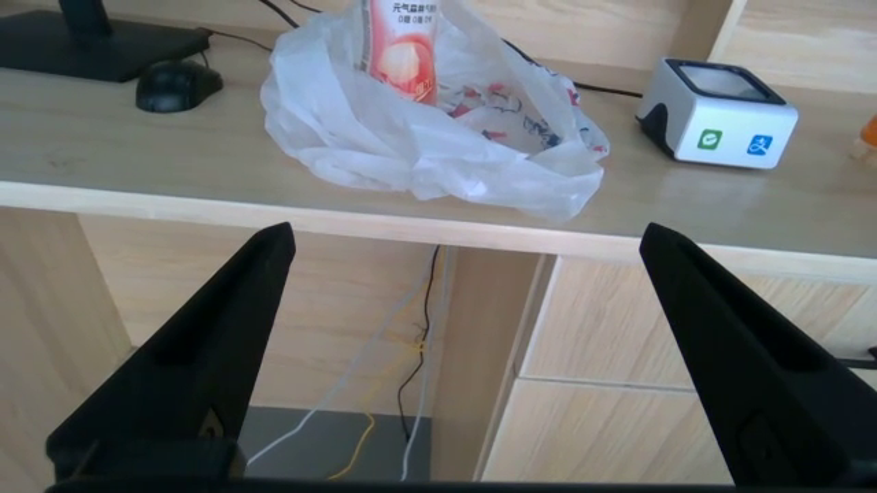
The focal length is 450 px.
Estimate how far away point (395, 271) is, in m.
0.882
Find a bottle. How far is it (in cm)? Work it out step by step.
Pixel: (400, 22)
Endpoints: (362, 52), (433, 52)
Size in pixels = 433 − 362 = 71 px
Physical size ≈ 5.3 cm
Distance from the camera = focal length × physical size / size in pixels = 450 × 5.3 / 71 = 33.6 cm
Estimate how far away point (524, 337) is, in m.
0.357
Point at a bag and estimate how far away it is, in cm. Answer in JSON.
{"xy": [500, 148], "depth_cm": 22.8}
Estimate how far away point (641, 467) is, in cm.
44.8
